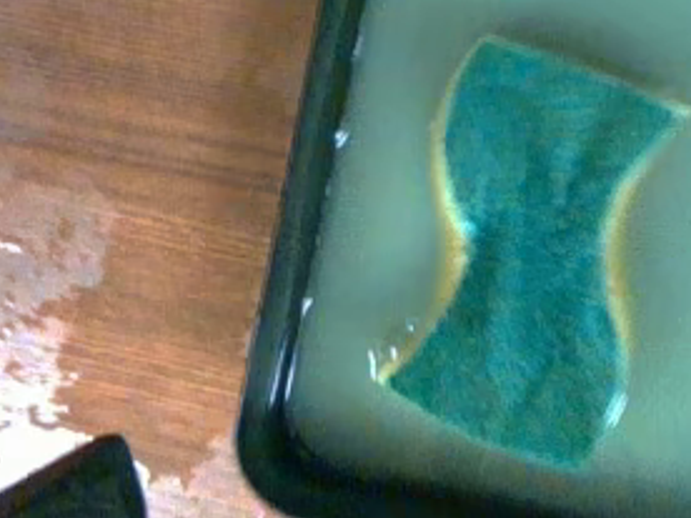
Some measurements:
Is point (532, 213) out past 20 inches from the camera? No
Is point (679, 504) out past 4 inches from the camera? Yes
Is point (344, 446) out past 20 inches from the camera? No
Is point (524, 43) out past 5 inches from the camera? Yes
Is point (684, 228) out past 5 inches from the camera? Yes
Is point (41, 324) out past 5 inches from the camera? Yes
